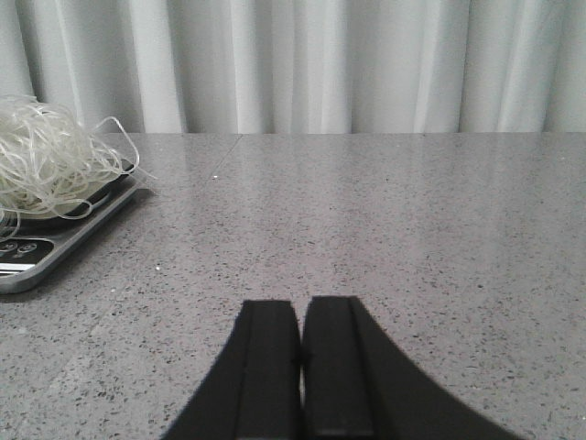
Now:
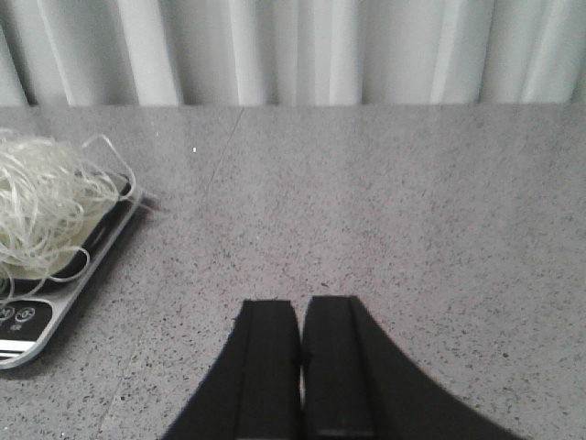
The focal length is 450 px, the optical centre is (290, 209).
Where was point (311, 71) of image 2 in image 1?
[305, 103]
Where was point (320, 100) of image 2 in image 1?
[313, 131]
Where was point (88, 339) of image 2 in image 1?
[84, 276]
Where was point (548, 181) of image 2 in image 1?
[522, 180]
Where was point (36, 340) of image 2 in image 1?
[35, 263]
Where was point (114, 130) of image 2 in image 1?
[121, 147]
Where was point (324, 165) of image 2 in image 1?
[315, 169]
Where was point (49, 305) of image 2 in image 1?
[51, 243]
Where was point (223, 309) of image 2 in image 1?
[215, 258]
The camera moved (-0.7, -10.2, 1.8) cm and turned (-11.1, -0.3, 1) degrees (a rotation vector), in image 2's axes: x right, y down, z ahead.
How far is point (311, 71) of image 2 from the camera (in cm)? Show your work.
In image 1: (305, 103)
Lens distortion: small
Corrected for the turn = (305, 103) rotated by (11.1, 0.3, -1) degrees = (306, 5)
Parallax in y = 5 - 71 = -66 px
Pixels from centre = 5 - 209 = -204 px
Depth = (focal length * move down - pixels from centre * move ahead) / parallax = (450 * (-10.2) - (-204) * 1.8) / (-66) = (-4590 - (-367.2)) / (-66) = -4222.8 / (-66) = 64.0 cm
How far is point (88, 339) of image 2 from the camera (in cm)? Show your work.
In image 1: (84, 276)
Lens distortion: small
Corrected for the turn = (84, 276) rotated by (11.1, 0.3, -1) degrees = (89, 192)
Parallax in y = 192 - 339 = -147 px
Pixels from centre = 192 - 209 = -17 px
Depth = (focal length * move down - pixels from centre * move ahead) / parallax = (450 * (-10.2) - (-17) * 1.8) / (-147) = (-4590 - (-30.6)) / (-147) = -4559.4 / (-147) = 31.0 cm
